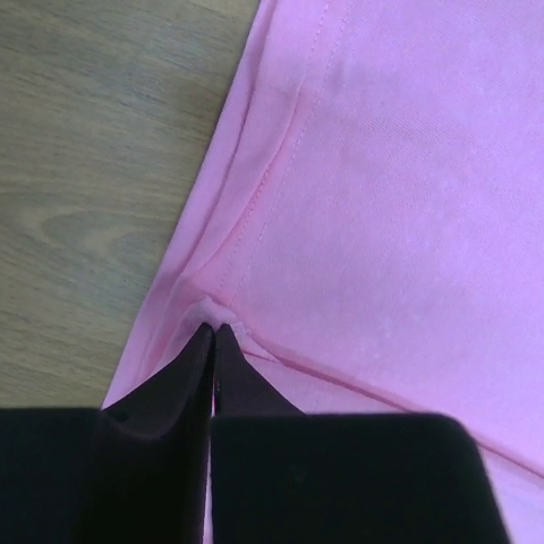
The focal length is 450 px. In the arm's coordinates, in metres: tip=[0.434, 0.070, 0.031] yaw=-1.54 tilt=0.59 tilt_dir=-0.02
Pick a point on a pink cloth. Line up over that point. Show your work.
Pink cloth: pixel (384, 229)
Going straight down, the gripper lands at: (214, 321)
Error right in the image ≈ 0.059 m
Error up in the image ≈ 0.032 m
Image right, in the arm's axes = (cos(yaw), sin(yaw)) = (cos(-1.54), sin(-1.54)) = (0.031, -1.000)
Image up, in the arm's axes = (-sin(yaw), cos(yaw)) = (1.000, 0.031)
Move = error right × image right + error up × image up = 0.059 × (0.031, -1.000) + 0.032 × (1.000, 0.031) = (0.034, -0.058) m
Goal = tip + move = (0.434, 0.070) + (0.034, -0.058) = (0.468, 0.012) m
Length of the move = √(0.034² + (-0.058)²) = 0.067 m
Lined up already (within 0.02 m)? 0.067 ≥ 0.02, so no
